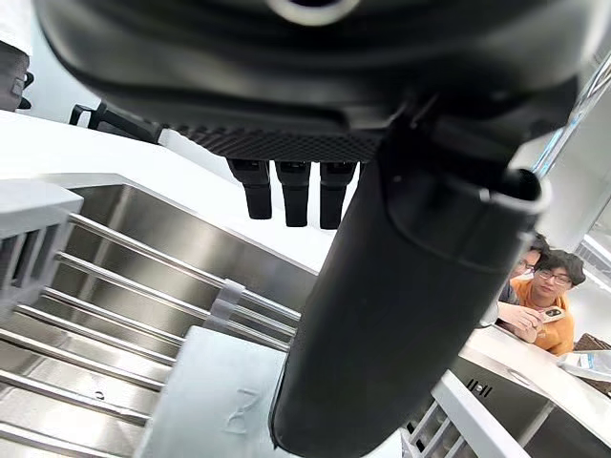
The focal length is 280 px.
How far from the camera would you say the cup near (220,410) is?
roughly 122 millimetres
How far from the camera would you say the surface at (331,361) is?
roughly 66 millimetres
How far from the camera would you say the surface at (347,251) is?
roughly 61 millimetres
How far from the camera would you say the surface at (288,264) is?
roughly 372 millimetres
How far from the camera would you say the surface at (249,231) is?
roughly 403 millimetres
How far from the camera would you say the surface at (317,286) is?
roughly 72 millimetres
